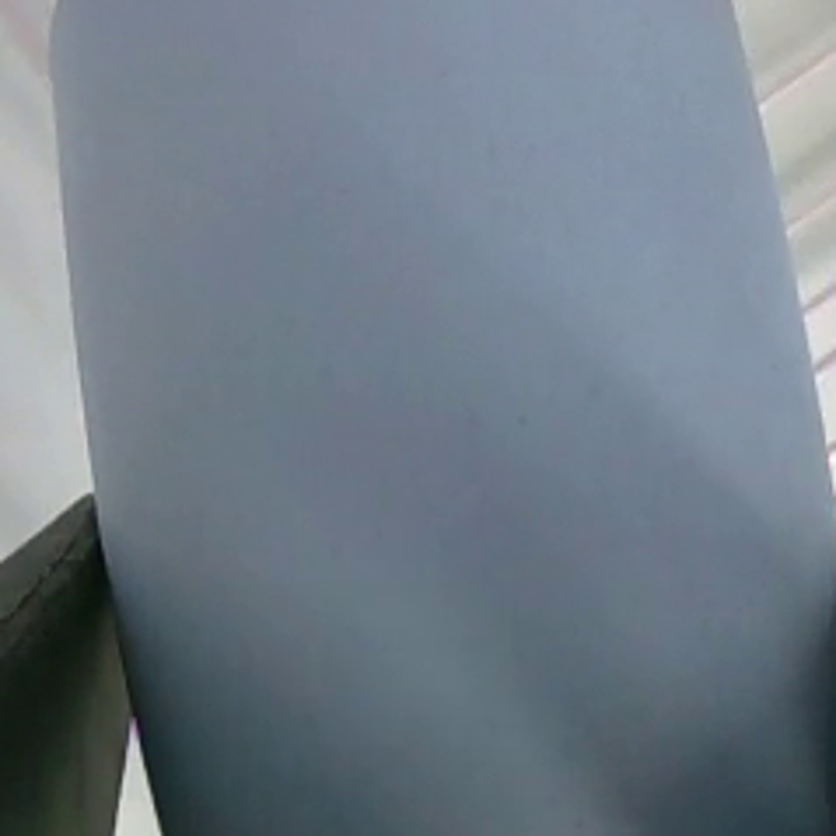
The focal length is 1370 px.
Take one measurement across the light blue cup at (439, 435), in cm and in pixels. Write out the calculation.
Actual size ≈ 6.6 cm
Edge pixels: (94, 493), (812, 374)
Apparent size = √((812 - 94)² + (493 - 374)²) = 728 px
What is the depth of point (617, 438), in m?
0.110
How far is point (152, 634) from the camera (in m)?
0.116
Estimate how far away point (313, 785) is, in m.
0.105
